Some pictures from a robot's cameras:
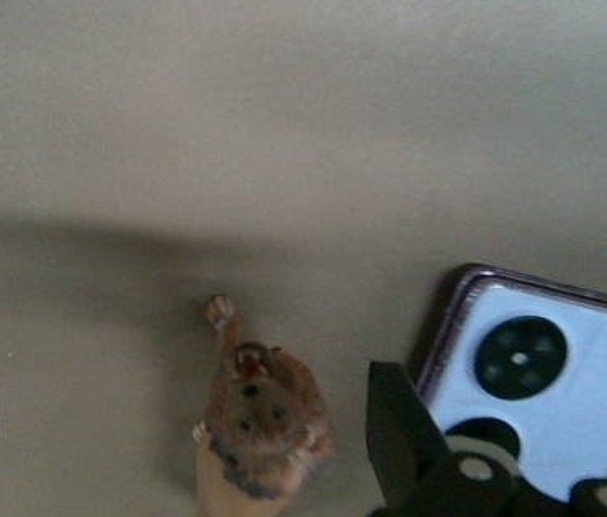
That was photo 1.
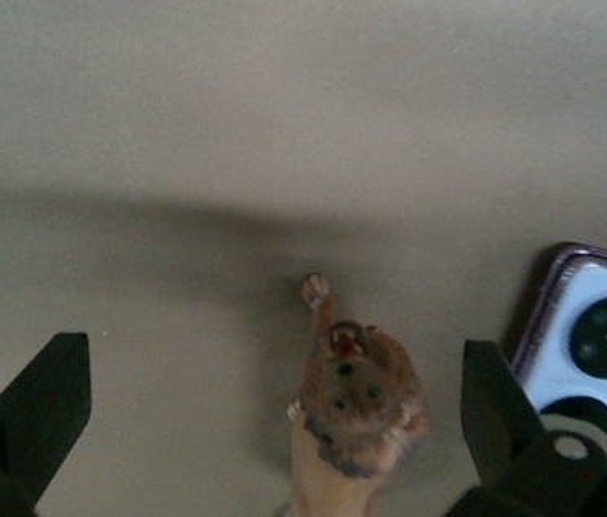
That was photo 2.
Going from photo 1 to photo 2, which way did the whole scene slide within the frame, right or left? right
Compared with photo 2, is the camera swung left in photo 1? no
